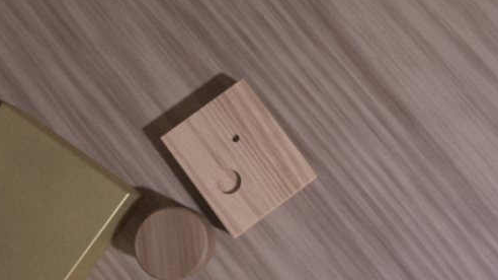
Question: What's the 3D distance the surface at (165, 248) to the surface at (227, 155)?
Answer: 6.2 centimetres

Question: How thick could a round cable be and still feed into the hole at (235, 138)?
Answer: 0.5 centimetres

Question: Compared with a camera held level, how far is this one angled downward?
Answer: 78 deg

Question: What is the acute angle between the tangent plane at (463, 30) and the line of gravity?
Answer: 90 deg

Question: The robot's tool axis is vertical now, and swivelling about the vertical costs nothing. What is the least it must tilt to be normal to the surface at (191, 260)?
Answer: 1 deg

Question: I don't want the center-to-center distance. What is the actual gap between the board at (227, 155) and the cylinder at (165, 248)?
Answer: 0.7 centimetres

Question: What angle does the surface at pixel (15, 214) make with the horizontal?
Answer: 0 deg

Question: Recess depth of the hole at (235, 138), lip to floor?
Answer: 0.6 centimetres

